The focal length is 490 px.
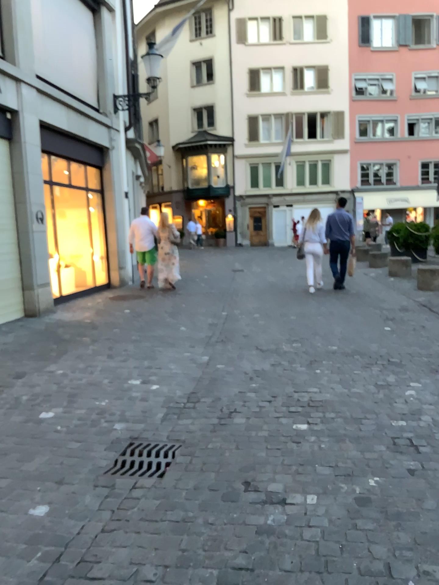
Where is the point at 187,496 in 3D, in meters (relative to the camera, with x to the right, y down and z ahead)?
(-0.16, 1.07, 2.52)

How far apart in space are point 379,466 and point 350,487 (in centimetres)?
29

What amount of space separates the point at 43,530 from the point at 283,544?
1103 millimetres

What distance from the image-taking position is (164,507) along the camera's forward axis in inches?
95.4

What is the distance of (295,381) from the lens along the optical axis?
422cm

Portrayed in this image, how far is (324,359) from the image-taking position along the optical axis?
4.82 meters

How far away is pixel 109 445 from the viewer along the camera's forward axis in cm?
316

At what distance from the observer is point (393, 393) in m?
3.79

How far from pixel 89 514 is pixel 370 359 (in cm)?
316

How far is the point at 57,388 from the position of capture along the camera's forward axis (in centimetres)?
422

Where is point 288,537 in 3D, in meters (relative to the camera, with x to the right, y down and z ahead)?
(0.30, 1.08, 2.12)

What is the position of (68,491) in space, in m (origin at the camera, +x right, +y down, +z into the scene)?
(-0.80, 1.09, 2.61)

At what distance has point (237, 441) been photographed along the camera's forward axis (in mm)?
3143

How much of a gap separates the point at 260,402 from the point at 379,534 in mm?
1733

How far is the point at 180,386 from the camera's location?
4.28 metres

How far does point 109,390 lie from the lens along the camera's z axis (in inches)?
165
